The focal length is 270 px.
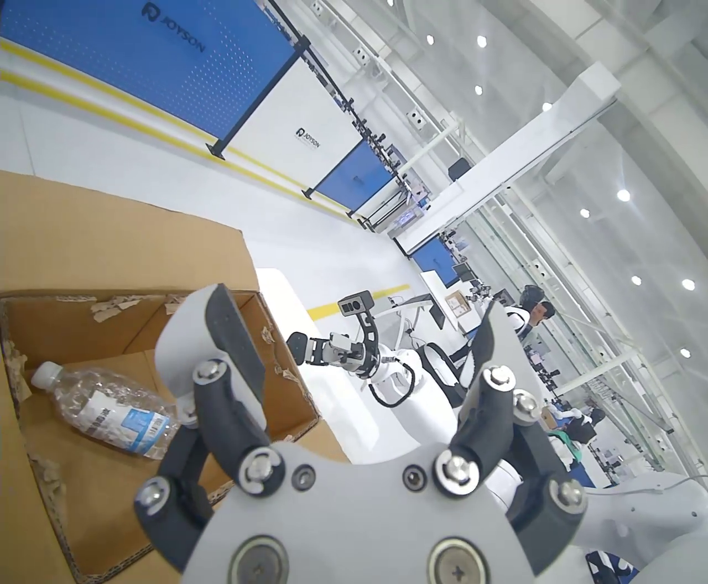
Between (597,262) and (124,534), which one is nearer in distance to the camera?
(124,534)

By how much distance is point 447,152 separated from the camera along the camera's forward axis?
24.643 feet

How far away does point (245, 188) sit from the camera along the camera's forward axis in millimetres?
2348

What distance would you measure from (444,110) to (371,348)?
9.10 metres

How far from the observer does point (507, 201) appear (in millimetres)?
7530

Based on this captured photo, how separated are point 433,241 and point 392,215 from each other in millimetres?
1622

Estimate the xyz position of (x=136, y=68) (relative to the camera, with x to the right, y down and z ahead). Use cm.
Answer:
(-134.0, -133.1, 143.3)

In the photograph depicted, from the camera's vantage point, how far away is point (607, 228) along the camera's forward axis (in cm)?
652.7

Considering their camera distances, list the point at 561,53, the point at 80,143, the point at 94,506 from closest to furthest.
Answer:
the point at 94,506
the point at 80,143
the point at 561,53

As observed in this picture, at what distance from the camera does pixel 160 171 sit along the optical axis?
1578 mm

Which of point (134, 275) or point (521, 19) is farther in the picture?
point (521, 19)

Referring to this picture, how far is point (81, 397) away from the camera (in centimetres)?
28.6

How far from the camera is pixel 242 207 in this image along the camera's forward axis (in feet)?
7.04

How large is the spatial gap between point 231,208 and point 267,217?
413 mm

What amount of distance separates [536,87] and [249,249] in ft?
26.57

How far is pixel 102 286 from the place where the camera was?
0.851ft

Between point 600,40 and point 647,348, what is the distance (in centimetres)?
699.4

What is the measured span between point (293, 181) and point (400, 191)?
8.814 feet

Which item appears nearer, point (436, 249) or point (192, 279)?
point (192, 279)

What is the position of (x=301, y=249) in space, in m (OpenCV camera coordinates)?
(-0.575, -0.416, 2.587)

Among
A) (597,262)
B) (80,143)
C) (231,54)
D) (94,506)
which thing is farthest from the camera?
(597,262)

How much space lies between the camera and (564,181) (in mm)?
6919

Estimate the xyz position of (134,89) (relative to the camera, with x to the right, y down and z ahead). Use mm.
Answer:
(-1423, -1265, 1520)
